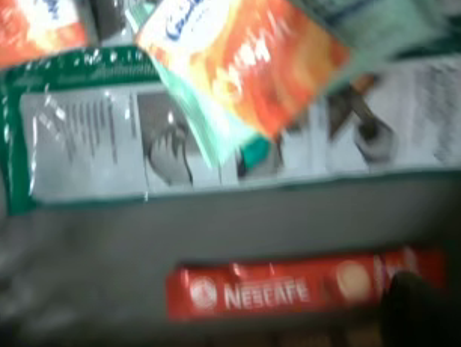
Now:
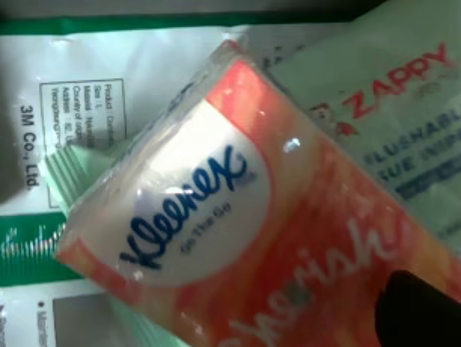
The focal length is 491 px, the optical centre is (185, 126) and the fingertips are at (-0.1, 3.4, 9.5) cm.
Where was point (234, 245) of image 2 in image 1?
[213, 28]
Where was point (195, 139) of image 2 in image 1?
out of view
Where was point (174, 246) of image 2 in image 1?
[185, 30]
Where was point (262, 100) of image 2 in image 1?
out of view
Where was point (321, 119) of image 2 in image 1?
out of view
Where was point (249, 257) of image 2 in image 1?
[222, 35]
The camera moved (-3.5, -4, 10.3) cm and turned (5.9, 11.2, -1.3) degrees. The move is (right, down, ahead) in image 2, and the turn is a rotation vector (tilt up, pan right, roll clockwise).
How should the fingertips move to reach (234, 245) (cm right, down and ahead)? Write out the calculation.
Same point in image 1: (213, 28)
Lens distortion: small
With the camera's turn undone = (213, 28) rotated by (-5.9, -11.2, 1.3) degrees = (118, 79)
Parallax in y = 79 - 245 = -166 px
Pixels from centre = 79 - 126 = -47 px
Depth = (focal length * move down - pixels from centre * move ahead) / parallax = (491 * (-4) - (-47) * 10.3) / (-166) = (-1964 - (-484.1)) / (-166) = -1479.9 / (-166) = 8.9 cm
Right of the camera = (x - centre x) * depth / focal length = (234 - 185) * 8.9 / 491 = 0.9 cm
Down from the camera = (y - centre y) * depth / focal length = (245 - 126) * 8.9 / 491 = 2.2 cm
From the fingertips = (right, down, depth) - fingertips = (0.9, 2.2, 8.9) - (-0.1, 3.4, 9.5) = (1.0, -1.2, -0.6) cm
Between the fingers? maybe
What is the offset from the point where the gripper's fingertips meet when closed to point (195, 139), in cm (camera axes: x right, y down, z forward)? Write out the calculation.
Same point in image 1: out of view, so can't triangulate
Estimated depth: about 8.9 cm
Right of the camera = (x - centre x) * depth / focal length = (195 - 185) * 8.9 / 491 = 0.2 cm
Down from the camera = (y - centre y) * depth / focal length = (139 - 126) * 8.9 / 491 = 0.2 cm
From the fingertips = (right, down, depth) - fingertips = (0.2, 0.2, 8.9) - (-0.1, 3.4, 9.5) = (0.3, -3.2, -0.6) cm
Between the fingers? no
